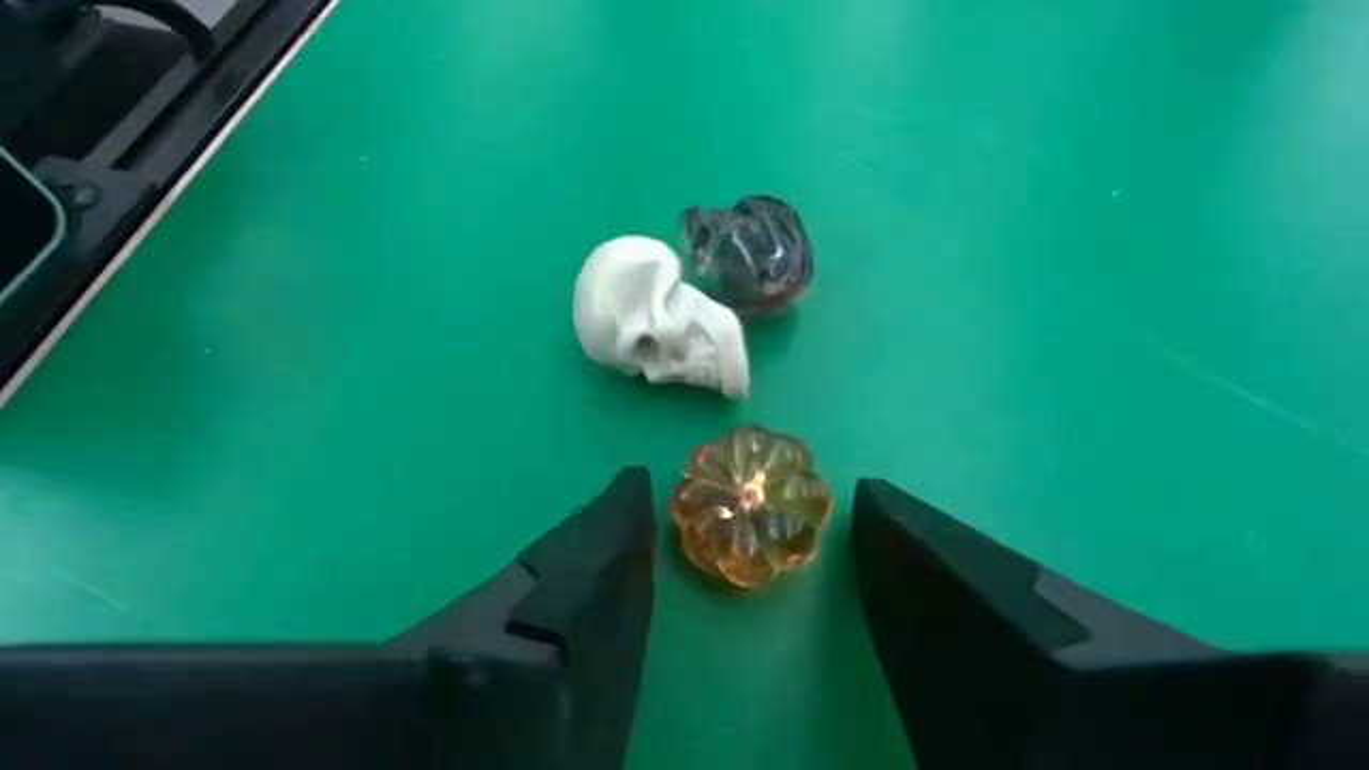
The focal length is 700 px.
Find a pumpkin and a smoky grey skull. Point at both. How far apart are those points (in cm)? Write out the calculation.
Pumpkin: pixel (751, 507), depth ≈ 10.3 cm
Smoky grey skull: pixel (747, 244), depth ≈ 11.6 cm
Difference in the image plane ≈ 4.2 cm
Depth difference = 11.6 − 10.3 = 1.3 cm
Total distance = √(difference in the image plane² + depth difference²) = √(4.2² + 1.3²) = 4.4 cm
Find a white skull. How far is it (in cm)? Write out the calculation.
Location: (651, 317)
Opposite edges: (574, 296), (743, 327)
Size in pixels = √((743 − 574)² + (327 − 296)²) = 172 px
True size ≈ 2.8 cm
Depth = focal length × true size / size in pixels = 700 × 2.8 / 172 = 11.4 cm
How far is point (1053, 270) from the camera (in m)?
0.138
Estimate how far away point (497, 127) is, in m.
0.155
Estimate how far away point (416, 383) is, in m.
0.123
